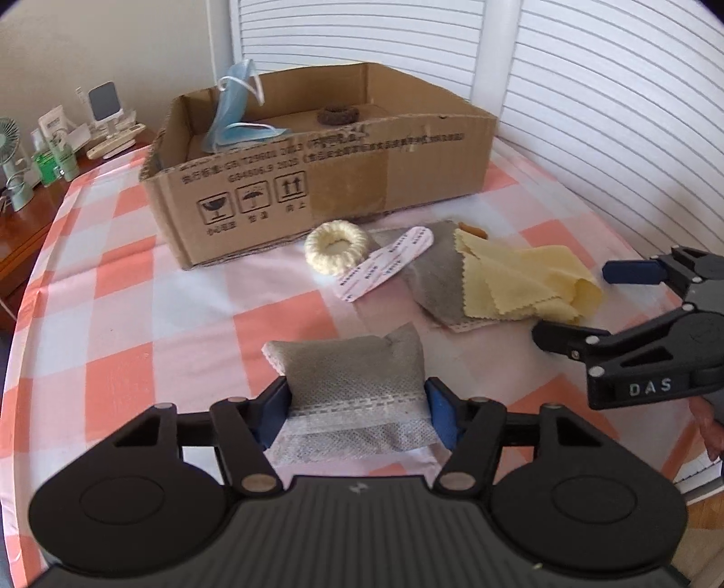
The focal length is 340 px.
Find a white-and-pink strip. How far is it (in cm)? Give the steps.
Location: (389, 263)
Edge pixels: (338, 296), (430, 229)
Size in pixels = sqrt((430 - 338)^2 + (296 - 229)^2) = 114 px
Actual size: about 6.8 cm
Depth = focal length * actual size / size in pixels = 340 * 6.8 / 114 = 20.3 cm
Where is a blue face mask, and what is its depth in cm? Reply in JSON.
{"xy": [235, 113], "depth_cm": 28.7}
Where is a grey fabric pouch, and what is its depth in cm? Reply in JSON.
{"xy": [352, 375], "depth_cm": 14.0}
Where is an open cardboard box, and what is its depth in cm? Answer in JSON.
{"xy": [343, 180], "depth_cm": 21.0}
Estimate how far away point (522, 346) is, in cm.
18.1
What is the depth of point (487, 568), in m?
0.04
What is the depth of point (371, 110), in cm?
37.6
